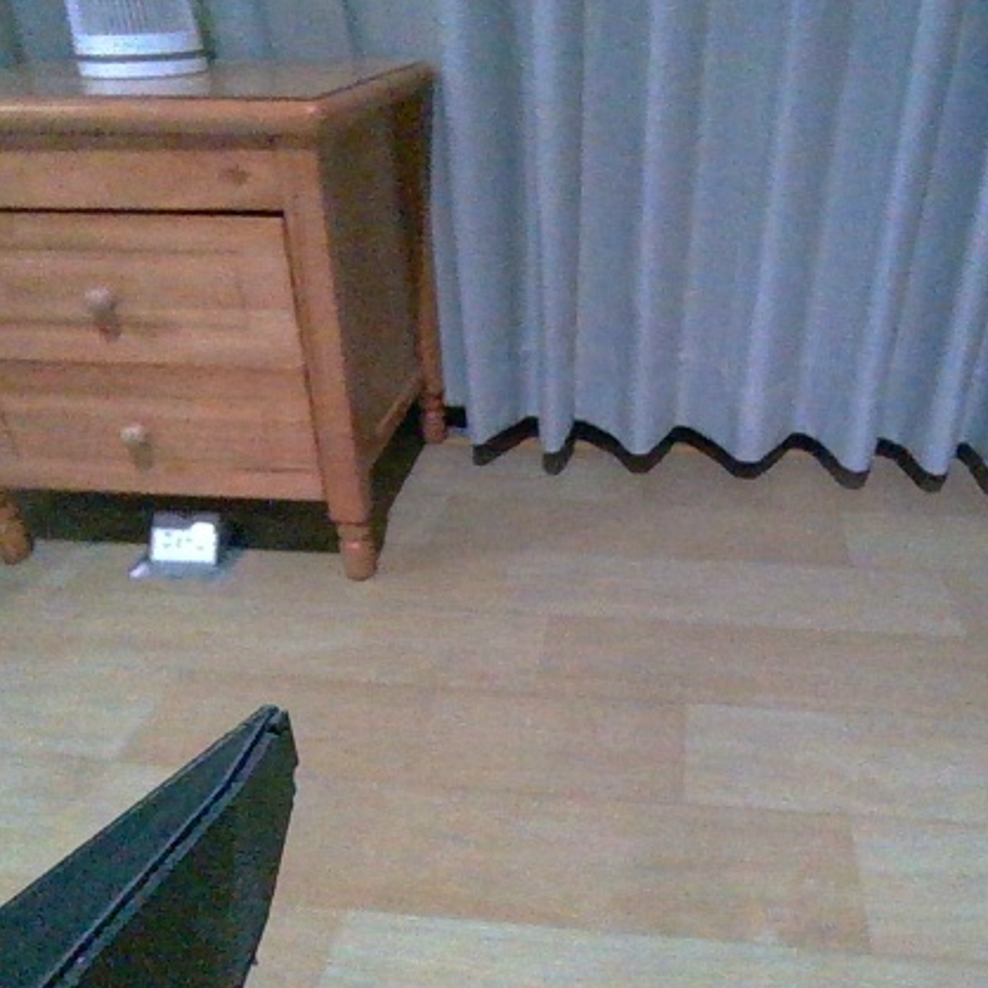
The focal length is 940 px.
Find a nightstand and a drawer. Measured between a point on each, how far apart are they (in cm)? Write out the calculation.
Nightstand: at (159, 284), depth: about 85.6 cm
Drawer: at (81, 287), depth: about 86.2 cm
Difference in the image plane: about 7.5 cm
Depth difference = 86.2 - 85.6 = 0.6 cm
Distance = sqrt(difference in the image plane^2 + depth difference^2) = sqrt(7.5^2 + 0.6^2) = 7.5 cm
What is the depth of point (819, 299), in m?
1.138
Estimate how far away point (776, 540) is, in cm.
116.3
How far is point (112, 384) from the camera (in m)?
0.907
